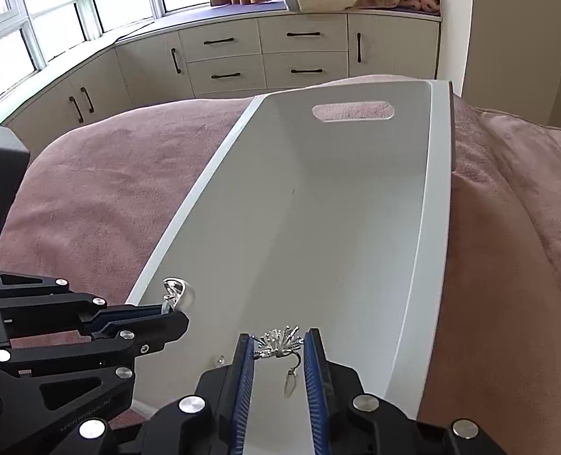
Question: How far is the spiky silver earring near x=277, y=343 from me, looking through this camera? Tell me briefly.
Answer: Around 122 millimetres.

Question: Say the depth of pixel x=189, y=277. Tell me briefly.
Answer: Roughly 228 millimetres.

Question: Need depth of pixel x=107, y=71 from the camera. Tell me briefly.
Answer: Looks like 1250 millimetres.

Question: What's the range from the camera to pixel x=314, y=293? Answer in a sentence.
Answer: Its depth is about 267 millimetres.

Question: More than 400 millimetres between the camera and pixel x=406, y=83?
Answer: No.

Question: What's the straight distance from pixel x=406, y=83 over to the spiky silver earring near x=277, y=343? Tell me briefly.
Answer: Straight line: 230 millimetres.

